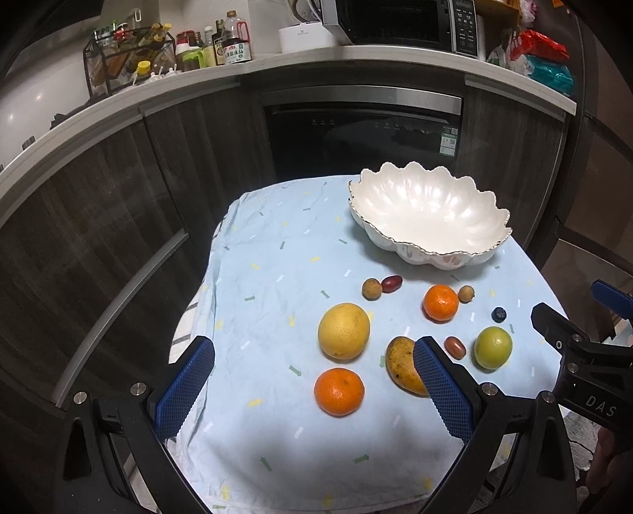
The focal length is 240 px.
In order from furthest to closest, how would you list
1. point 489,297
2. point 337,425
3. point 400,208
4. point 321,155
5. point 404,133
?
point 321,155
point 404,133
point 400,208
point 489,297
point 337,425

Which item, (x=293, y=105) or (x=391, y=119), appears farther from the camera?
(x=293, y=105)

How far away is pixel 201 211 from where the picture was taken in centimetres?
61.3

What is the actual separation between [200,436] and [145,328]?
0.44 meters

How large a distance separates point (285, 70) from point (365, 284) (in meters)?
0.65

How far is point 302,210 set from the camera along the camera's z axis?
1.523 feet

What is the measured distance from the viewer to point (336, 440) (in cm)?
18.9

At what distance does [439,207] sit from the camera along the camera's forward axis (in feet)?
1.40

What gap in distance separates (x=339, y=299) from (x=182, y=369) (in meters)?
0.25

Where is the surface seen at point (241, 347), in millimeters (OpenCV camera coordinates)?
(-85, 94, 270)

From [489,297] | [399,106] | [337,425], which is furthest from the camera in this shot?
[399,106]

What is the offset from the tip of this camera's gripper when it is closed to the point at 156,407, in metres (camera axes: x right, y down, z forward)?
(-0.050, 0.010, -0.074)

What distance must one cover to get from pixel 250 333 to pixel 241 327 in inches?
0.58

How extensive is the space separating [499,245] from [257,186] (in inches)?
29.99

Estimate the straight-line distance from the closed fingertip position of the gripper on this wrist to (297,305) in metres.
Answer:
0.18

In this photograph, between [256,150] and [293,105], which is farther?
[256,150]

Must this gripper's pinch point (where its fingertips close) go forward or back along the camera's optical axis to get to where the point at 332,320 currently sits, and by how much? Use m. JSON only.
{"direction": "forward", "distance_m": 0.103}

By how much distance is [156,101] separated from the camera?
35.8cm

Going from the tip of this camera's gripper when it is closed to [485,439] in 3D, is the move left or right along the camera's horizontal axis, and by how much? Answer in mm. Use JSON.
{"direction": "right", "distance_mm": 47}

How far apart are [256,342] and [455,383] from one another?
24.1 centimetres

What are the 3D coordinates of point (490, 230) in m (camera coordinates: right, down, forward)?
(0.304, -0.066, 0.334)

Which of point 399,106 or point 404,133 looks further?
point 404,133

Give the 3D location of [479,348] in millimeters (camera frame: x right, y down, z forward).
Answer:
(179, 87, 208)

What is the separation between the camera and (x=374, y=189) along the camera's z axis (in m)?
0.43

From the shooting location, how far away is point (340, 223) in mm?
426

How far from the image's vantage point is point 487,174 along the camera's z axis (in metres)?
0.51

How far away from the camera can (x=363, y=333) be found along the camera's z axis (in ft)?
0.75
